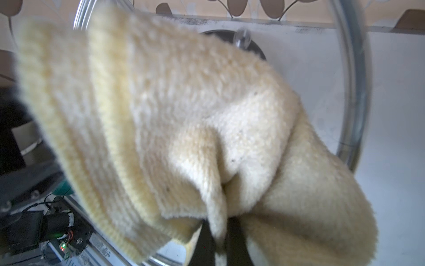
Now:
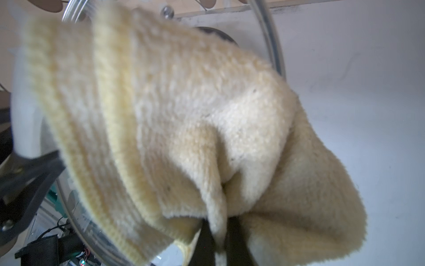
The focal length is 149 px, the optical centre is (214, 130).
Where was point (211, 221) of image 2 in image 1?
moved
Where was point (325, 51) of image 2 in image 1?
[345, 75]
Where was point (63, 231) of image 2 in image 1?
[49, 209]
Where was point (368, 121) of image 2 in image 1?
[382, 150]
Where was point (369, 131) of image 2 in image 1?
[382, 160]
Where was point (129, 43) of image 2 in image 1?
moved
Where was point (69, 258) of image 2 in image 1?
[49, 238]
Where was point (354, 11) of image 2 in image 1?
[378, 43]
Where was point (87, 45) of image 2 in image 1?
moved
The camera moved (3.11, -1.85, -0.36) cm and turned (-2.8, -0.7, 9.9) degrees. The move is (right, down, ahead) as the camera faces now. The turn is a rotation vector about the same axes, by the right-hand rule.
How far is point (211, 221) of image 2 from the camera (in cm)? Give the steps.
Same point in image 1: it moved, so can't triangulate
Estimated depth ≈ 7.3 cm
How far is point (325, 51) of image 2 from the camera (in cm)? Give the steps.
Same point in image 1: (345, 75)
Lens distortion: small, but non-square pixels can throw off triangulation
Estimated depth ≈ 34.4 cm
